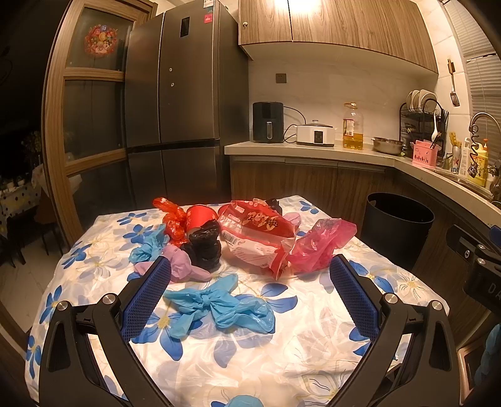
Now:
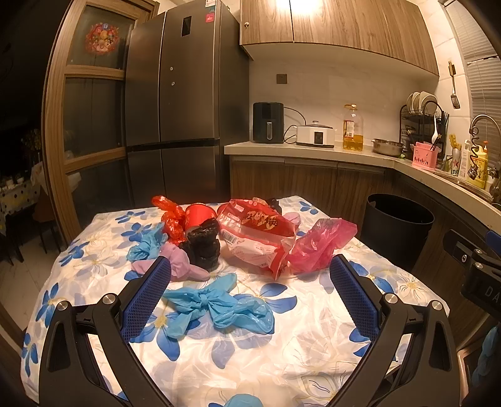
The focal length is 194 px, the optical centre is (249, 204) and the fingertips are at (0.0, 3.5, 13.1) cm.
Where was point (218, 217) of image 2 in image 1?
[219, 218]
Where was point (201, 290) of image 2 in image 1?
[203, 290]
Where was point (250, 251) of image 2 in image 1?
[251, 252]
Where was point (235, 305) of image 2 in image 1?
[237, 305]
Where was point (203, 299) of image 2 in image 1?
[205, 300]
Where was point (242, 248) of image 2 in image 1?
[243, 248]
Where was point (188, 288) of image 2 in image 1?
[190, 289]
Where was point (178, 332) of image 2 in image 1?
[181, 333]
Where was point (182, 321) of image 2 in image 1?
[184, 322]
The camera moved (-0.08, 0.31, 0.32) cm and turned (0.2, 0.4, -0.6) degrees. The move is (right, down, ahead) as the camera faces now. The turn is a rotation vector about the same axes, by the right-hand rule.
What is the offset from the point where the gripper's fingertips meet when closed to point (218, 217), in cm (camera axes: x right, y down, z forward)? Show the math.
Match in image 1: (219, 218)
Lens distortion: small
Corrected for the turn = (219, 218) rotated by (-0.2, -0.4, 0.6) degrees = (217, 218)
Parallax in x = 217 - 218 = -1 px, too small to triangulate
Depth by eye ≈ 35.8 cm
Right of the camera = (x - centre x) × depth / focal length = (218 - 249) × 35.8 / 194 = -5.7 cm
Down from the camera = (y - centre y) × depth / focal length = (217 - 204) × 35.8 / 194 = 2.4 cm
Offset = (right, down, depth) - fingertips = (-5.7, 2.4, 35.8) - (0.0, 3.5, 13.1) = (-5.7, -1.1, 22.7) cm
If I closed now, would that point be between the fingertips? no
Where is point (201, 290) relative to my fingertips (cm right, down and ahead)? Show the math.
Match in image 1: (203, 290)
Lens distortion: small
Corrected for the turn = (203, 290) rotated by (-0.2, -0.4, 0.6) degrees = (201, 290)
Parallax in x = 201 - 201 = 0 px, too small to triangulate
Depth by eye ≈ 24.4 cm
Right of the camera ≈ -6.6 cm
Down from the camera ≈ 11.8 cm
Offset = (right, down, depth) - fingertips = (-6.6, 11.8, 24.4) - (0.0, 3.5, 13.1) = (-6.6, 8.3, 11.3) cm
If I closed now, would that point be between the fingertips? no
